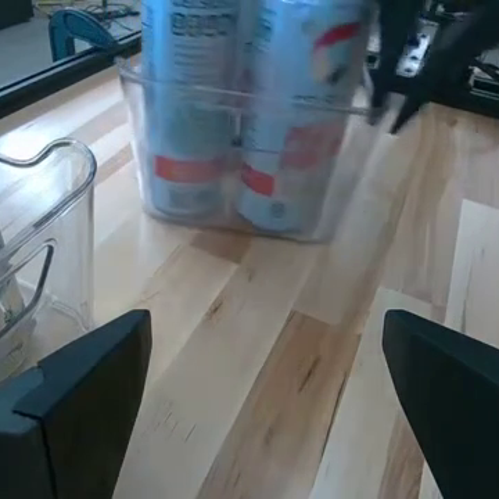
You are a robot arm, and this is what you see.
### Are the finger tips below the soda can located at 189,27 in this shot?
Yes

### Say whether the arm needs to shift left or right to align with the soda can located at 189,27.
Left

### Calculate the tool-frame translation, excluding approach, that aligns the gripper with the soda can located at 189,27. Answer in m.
Left by 0.035 metres, up by 0.088 metres

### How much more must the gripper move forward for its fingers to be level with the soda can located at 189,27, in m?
Around 0.171 metres

